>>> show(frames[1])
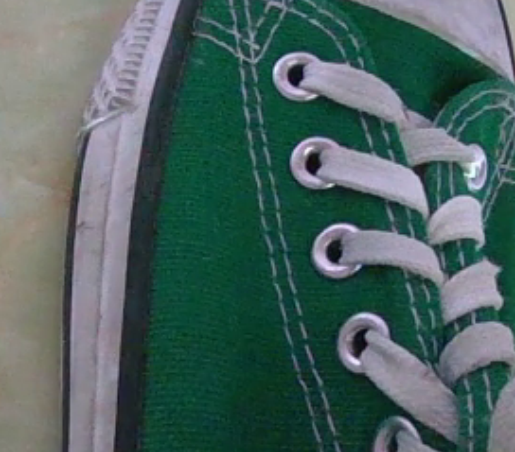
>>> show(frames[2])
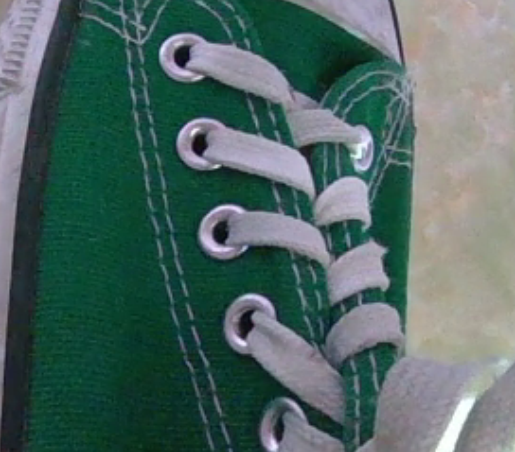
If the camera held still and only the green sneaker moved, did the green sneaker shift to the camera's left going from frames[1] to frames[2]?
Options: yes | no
yes
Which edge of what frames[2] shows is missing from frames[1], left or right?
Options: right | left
right
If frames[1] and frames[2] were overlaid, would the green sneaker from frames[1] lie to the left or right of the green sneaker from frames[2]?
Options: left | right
right
